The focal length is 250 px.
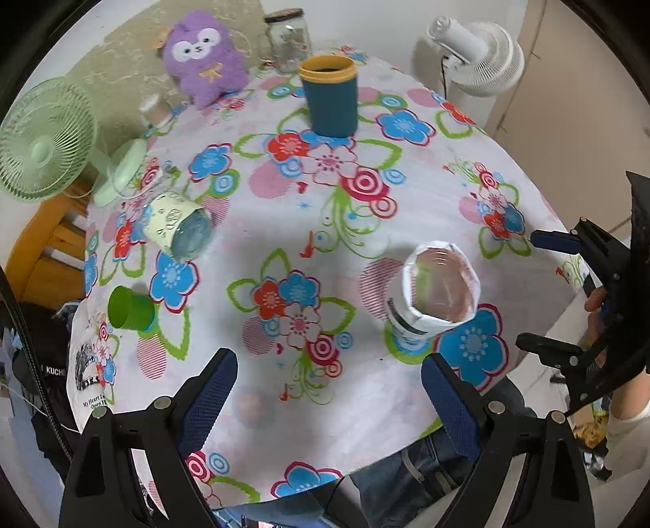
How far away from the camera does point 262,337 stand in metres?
0.237

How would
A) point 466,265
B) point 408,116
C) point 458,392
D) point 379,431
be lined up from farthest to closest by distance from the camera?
point 408,116, point 379,431, point 466,265, point 458,392

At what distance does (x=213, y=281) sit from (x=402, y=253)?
20.5cm

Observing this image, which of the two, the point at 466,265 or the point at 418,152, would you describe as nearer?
the point at 466,265

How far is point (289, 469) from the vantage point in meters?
0.198

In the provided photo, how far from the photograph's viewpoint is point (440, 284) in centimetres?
23.0

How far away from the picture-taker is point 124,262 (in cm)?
28.8

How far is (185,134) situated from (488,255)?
513 mm

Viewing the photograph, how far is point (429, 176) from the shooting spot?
26.2 centimetres

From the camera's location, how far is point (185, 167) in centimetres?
31.6

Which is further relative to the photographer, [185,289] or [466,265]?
[185,289]

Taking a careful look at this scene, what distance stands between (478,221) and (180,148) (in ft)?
1.540

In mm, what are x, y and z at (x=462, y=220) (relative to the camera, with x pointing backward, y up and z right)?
(-244, 70, 150)

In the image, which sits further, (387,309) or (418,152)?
(418,152)

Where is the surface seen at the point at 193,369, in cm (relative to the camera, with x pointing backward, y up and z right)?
(-23.5, -9.5, -14.8)

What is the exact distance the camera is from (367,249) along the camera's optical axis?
24.7 centimetres

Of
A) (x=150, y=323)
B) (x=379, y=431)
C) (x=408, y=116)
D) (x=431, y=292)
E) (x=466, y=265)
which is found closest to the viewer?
(x=466, y=265)

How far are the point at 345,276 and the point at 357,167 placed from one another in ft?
0.448

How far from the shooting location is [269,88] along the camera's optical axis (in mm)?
351

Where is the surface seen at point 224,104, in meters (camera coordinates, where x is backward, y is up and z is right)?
(-0.355, 0.341, -0.197)

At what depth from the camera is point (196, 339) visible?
0.244 meters

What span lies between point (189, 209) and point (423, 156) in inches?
11.14

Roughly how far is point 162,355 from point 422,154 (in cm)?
40.7
